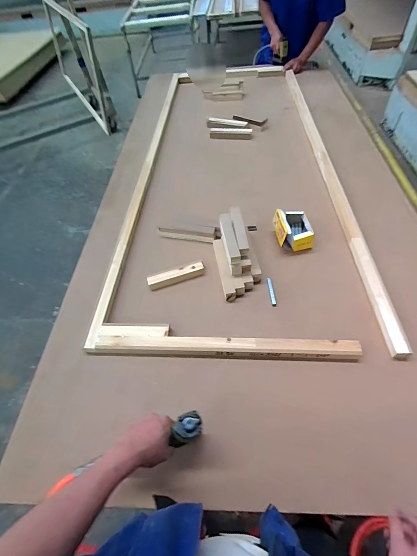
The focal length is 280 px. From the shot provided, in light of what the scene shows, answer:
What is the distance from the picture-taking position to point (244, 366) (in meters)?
0.76

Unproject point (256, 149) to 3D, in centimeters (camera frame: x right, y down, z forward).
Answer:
(22.5, -60.9, 133.0)

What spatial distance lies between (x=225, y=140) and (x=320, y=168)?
0.51 m

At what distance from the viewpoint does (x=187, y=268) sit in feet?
2.98

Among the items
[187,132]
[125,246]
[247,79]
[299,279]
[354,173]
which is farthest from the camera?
[247,79]

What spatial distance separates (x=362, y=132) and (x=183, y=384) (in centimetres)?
137.8

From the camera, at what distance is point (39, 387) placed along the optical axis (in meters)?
0.75

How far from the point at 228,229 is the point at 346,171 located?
0.63 m

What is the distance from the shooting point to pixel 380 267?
0.92 m

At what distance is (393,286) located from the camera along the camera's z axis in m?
0.88

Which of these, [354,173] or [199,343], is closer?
[199,343]

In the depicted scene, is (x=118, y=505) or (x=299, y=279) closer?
(x=118, y=505)

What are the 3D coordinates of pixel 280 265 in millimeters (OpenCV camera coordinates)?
(237, -41, 927)

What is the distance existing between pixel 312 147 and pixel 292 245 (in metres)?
0.60

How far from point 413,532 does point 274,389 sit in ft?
1.16

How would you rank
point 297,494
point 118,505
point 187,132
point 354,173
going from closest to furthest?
point 118,505 < point 297,494 < point 354,173 < point 187,132

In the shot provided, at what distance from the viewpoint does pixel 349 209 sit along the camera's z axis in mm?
1008

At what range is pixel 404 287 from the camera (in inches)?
33.95

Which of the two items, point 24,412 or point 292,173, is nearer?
point 24,412

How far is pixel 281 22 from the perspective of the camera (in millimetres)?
1747

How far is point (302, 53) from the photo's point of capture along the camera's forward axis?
5.955 ft

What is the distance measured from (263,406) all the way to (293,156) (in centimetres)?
105.7

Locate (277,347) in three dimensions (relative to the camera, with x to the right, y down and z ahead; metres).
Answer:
(0.180, 0.182, 0.733)
